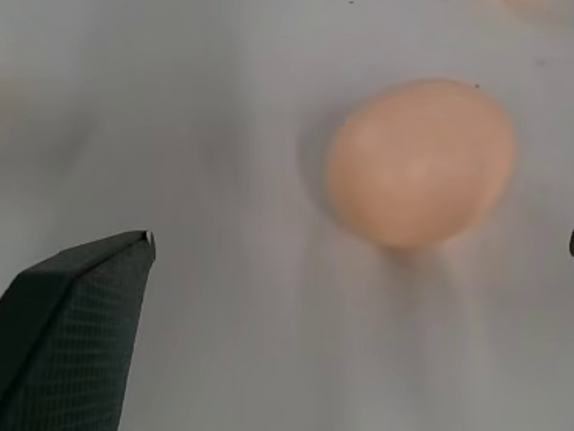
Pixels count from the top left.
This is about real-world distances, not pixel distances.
Query: Tell me how far it is between the point at (448, 257) and the point at (414, 112).
Result: The distance is about 3.8 cm.
Query: Tell me how far it is between the point at (448, 203) and the point at (336, 151).
Result: The distance is about 3.1 cm.
Query: Tell me how far it is between the point at (73, 170) and the point at (283, 305).
Result: The distance is about 7.1 cm.
Query: The point at (414, 112) is how far from the camera?
Result: 14.9 cm.
Query: Could you check if the point at (336, 151) is closer to the camera than 21 cm?
Result: Yep.
Query: What's the range from the camera to the point at (330, 347)?
Result: 14.4 cm, roughly.
